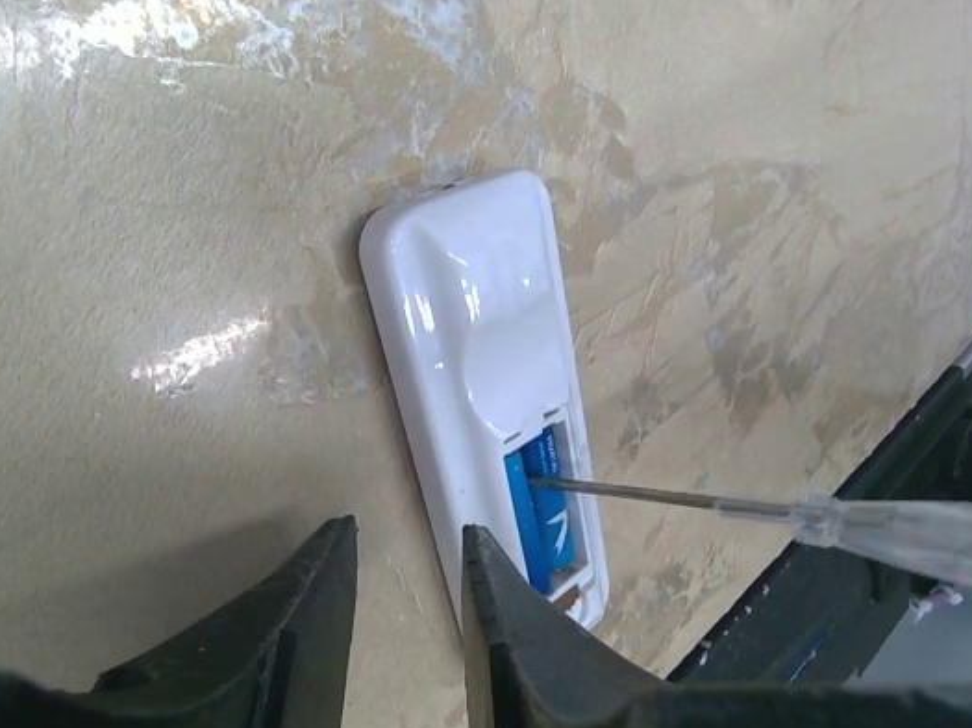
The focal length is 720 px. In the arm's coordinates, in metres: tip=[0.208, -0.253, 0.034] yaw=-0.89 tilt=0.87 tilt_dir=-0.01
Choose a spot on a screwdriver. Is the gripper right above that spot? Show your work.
Screwdriver: pixel (963, 543)
Where the gripper would land: (346, 506)
Error right in the picture ≈ 0.049 m
Error up in the picture ≈ 0.013 m (measured parallel to the ground, though from here the point appears below the landing spot)
Picture right, in the arm's axes = (cos(yaw), sin(yaw)) = (cos(-0.89), sin(-0.89)) = (0.629, -0.777)
Picture up, in the arm's axes = (-sin(yaw), cos(yaw)) = (0.777, 0.629)
Move = error right · picture right + error up · picture up = 0.049 · (0.629, -0.777) + 0.013 · (0.777, 0.629) = (0.041, -0.030) m
Goal = tip + move = (0.208, -0.253) + (0.041, -0.030) = (0.249, -0.283) m
Length of the move = √(0.041² + (-0.030)²) = 0.051 m
Lined up (within 0.02 m)? 0.051 ≥ 0.02, so no
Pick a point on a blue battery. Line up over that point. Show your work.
Blue battery: pixel (539, 454)
Where the gripper would land: (346, 506)
Error right in the picture ≈ 0.045 m
Error up in the picture ≈ 0.009 m
Picture right, in the arm's axes = (cos(yaw), sin(yaw)) = (cos(-0.89), sin(-0.89)) = (0.629, -0.777)
Picture up, in the arm's axes = (-sin(yaw), cos(yaw)) = (0.777, 0.629)
Move = error right · picture right + error up · picture up = 0.045 · (0.629, -0.777) + 0.009 · (0.777, 0.629) = (0.035, -0.029) m
Goal = tip + move = (0.208, -0.253) + (0.035, -0.029) = (0.243, -0.282) m
Length of the move = √(0.035² + (-0.029)²) = 0.045 m
Already lined up (within 0.02 m)? 0.045 ≥ 0.02, so no
